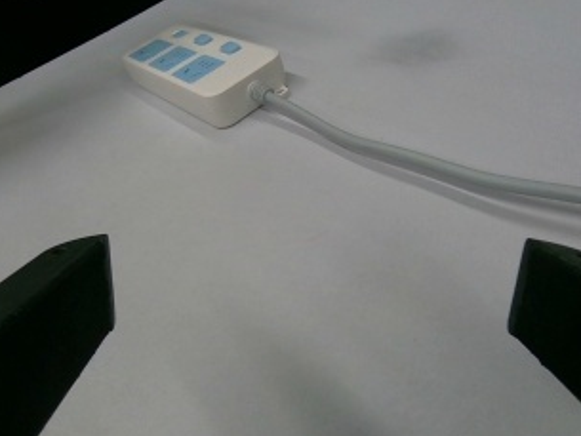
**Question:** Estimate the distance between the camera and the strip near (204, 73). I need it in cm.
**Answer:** 29.9

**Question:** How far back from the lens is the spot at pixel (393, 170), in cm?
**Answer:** 23.1

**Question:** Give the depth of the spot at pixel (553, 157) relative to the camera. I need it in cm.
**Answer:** 21.1

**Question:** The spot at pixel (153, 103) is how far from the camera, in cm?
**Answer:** 34.8

